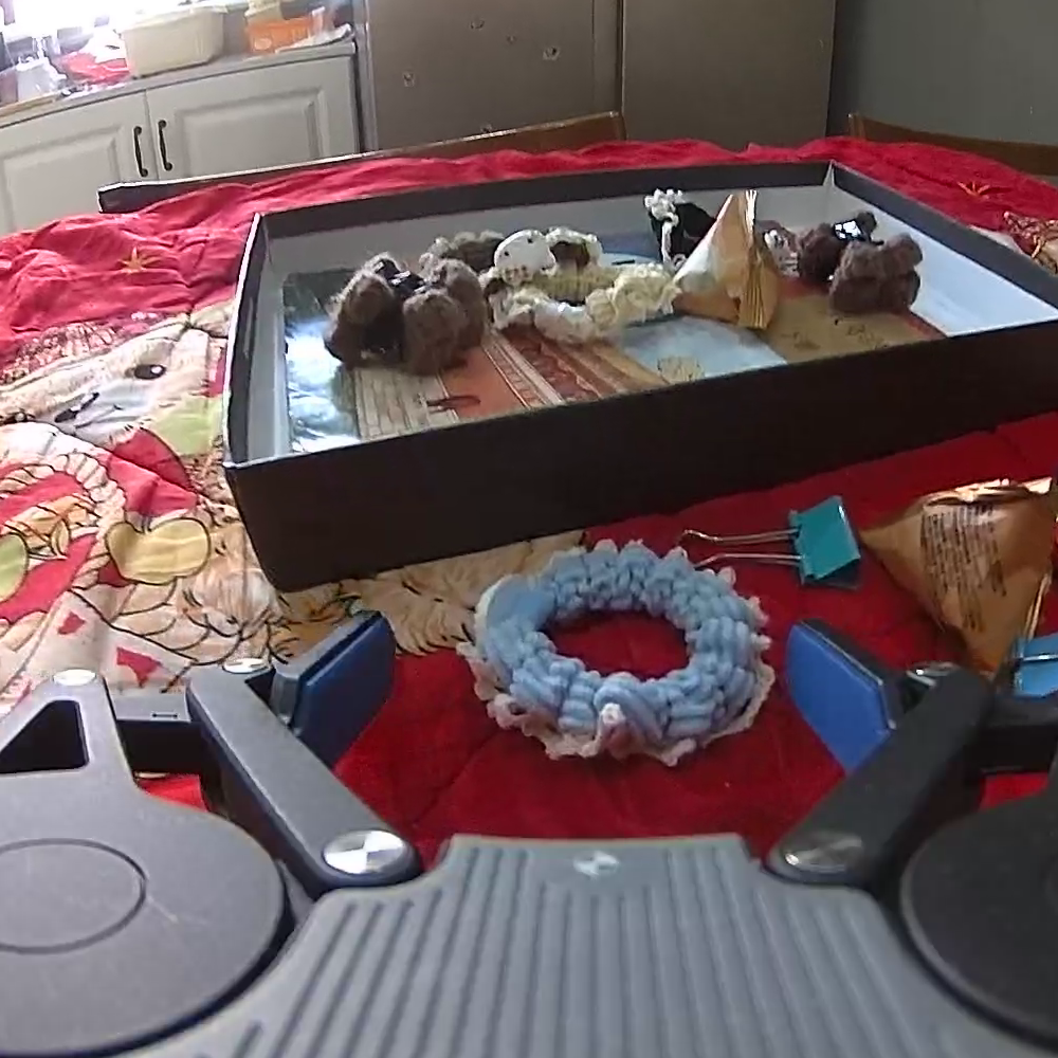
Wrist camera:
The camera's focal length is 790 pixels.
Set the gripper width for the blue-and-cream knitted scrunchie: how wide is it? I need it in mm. 64 mm
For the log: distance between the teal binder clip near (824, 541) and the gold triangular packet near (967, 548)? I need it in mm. 43 mm
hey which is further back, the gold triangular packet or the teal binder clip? the teal binder clip
